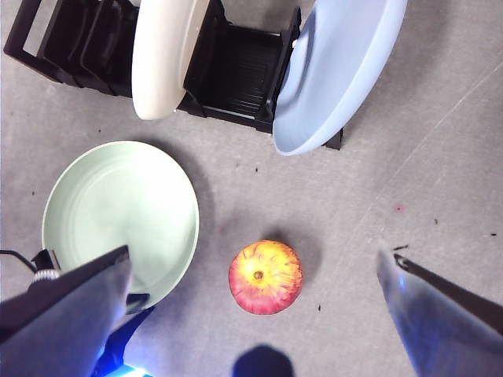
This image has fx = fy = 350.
Could you tell me whether the red apple would fit into a gap 5.5 cm wide?
nope

Between the cream-white plate at (166, 55) and the red apple, which is further from where the shot was taken?
The red apple sits farther back.

between the green plate at (119, 213) and the blue plate at (338, 71) which is further from camera
The green plate is further.

How much distance lies between the cream-white plate at (166, 55) and the blue plate at (338, 71), point to point? No need to be exact.
It's about 15 cm.

